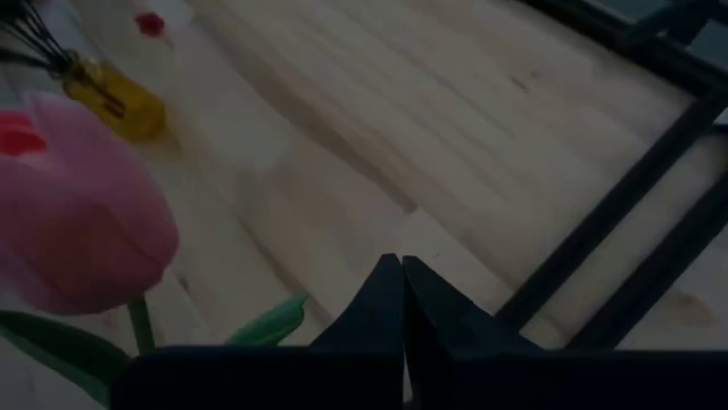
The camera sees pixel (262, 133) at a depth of 42.6 cm.
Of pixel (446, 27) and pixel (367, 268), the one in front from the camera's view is pixel (367, 268).
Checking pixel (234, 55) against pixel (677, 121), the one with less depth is pixel (677, 121).
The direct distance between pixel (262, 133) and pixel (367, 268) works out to 20.1 cm.
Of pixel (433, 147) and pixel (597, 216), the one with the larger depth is pixel (433, 147).
